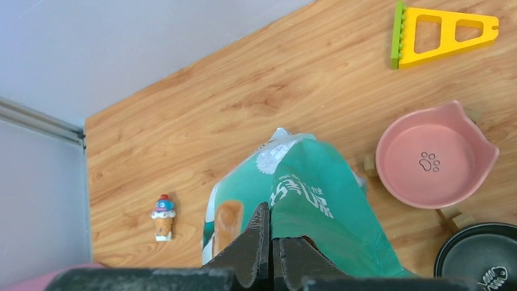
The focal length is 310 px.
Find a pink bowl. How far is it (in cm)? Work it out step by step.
Location: (437, 155)
Edges: (399, 118), (466, 197)
Apparent size = sqrt((466 - 399)**2 + (197 - 118)**2) = 104 px
Actual size ~ 12.5 cm
Depth = focal length * actual size / apparent size = 310 * 12.5 / 104 = 37.3 cm
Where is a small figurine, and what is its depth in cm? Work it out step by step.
Location: (163, 214)
Edges: (163, 194), (163, 240)
Apparent size = 240 - 194 = 46 px
Actual size ~ 7.8 cm
Depth = focal length * actual size / apparent size = 310 * 7.8 / 46 = 52.6 cm
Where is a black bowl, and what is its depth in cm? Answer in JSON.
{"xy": [494, 253], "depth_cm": 35.5}
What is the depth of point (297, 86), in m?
0.526
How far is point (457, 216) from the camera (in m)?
0.363
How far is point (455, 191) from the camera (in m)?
0.378
